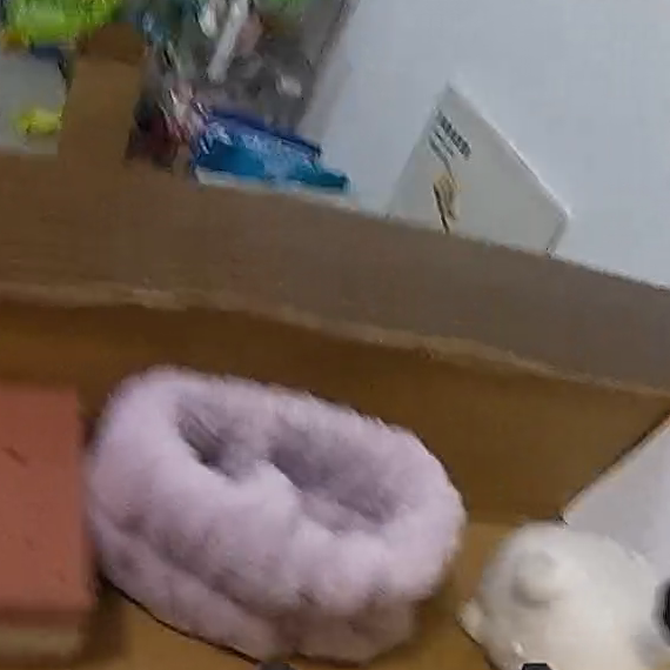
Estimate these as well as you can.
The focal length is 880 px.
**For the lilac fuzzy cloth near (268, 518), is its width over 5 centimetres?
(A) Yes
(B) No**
A

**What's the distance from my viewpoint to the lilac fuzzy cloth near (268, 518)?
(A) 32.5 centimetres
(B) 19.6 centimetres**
B

